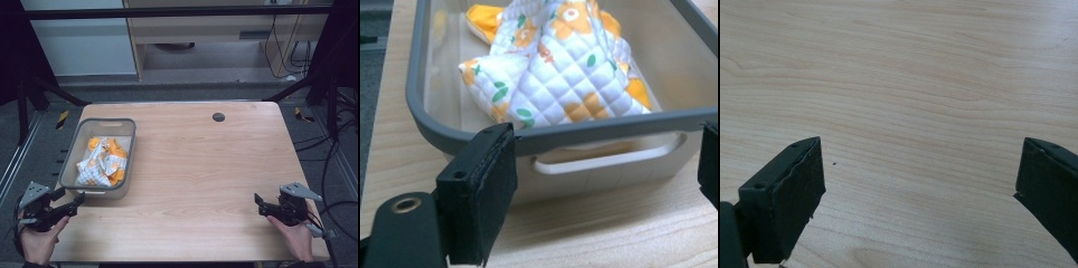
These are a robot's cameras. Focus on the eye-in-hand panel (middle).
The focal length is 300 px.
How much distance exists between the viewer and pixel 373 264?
0.055 metres

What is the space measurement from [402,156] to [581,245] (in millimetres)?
141

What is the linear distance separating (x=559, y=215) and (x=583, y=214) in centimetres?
1.7

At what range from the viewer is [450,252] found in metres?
0.075

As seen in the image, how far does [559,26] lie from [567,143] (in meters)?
0.076

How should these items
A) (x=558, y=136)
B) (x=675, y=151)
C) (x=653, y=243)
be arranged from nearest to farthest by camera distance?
(x=558, y=136)
(x=675, y=151)
(x=653, y=243)

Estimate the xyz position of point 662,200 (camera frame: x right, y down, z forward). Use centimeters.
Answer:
(9.1, 4.9, 20.9)

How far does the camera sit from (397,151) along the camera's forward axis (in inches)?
9.02

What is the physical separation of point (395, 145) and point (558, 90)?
137 mm

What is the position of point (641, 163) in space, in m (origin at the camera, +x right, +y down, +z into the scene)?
(0.063, 0.019, 0.176)

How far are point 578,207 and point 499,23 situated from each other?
193 mm

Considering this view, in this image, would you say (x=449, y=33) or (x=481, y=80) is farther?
(x=449, y=33)

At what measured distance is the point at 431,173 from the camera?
219mm

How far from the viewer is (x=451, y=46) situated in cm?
25.5

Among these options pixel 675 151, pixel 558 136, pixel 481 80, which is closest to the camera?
pixel 558 136

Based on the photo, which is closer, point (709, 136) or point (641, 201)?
point (709, 136)

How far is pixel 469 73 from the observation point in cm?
21.5

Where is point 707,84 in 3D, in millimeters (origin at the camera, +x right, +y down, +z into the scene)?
(122, -35, 198)

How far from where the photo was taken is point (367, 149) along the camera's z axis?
3.092 ft

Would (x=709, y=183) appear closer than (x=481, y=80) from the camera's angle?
Yes

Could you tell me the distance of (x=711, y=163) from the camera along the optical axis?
0.088m

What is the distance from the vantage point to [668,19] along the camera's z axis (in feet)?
0.774

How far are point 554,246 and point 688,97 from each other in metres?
0.152
